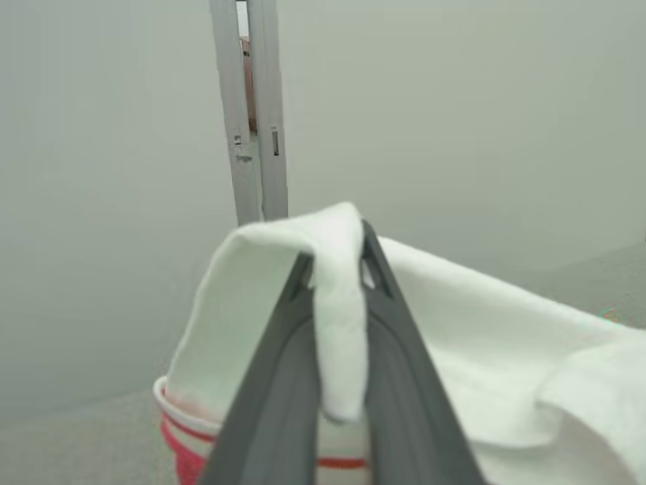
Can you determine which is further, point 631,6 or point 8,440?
point 631,6

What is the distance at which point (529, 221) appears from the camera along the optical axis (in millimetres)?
865

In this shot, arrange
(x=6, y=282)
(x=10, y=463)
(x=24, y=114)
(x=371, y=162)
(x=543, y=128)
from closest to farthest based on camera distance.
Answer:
1. (x=10, y=463)
2. (x=24, y=114)
3. (x=6, y=282)
4. (x=371, y=162)
5. (x=543, y=128)

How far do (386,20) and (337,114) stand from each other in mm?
147

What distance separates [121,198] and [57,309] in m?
0.181

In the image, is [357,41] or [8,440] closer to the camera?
[8,440]

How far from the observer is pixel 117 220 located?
585 millimetres

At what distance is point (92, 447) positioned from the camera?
311mm

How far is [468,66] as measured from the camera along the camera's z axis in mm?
673

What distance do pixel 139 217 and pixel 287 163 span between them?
0.217m

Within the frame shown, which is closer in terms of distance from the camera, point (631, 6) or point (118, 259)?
point (118, 259)

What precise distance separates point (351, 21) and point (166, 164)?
1.040ft

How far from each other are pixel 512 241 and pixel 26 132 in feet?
2.685

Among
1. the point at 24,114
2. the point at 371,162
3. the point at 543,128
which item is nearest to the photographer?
the point at 24,114

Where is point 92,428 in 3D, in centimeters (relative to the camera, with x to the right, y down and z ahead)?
(-16.7, 13.5, 32.7)

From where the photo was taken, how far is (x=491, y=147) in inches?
29.72

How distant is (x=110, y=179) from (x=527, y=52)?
2.186 ft

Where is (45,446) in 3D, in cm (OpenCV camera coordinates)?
(-19.4, 14.3, 31.4)

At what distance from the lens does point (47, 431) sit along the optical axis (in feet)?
1.069

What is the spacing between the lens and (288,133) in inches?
24.47

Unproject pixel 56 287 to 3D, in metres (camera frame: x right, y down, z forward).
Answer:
(-0.356, 0.060, 0.592)

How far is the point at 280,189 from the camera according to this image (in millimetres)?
655

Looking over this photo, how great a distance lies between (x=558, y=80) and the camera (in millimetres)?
747
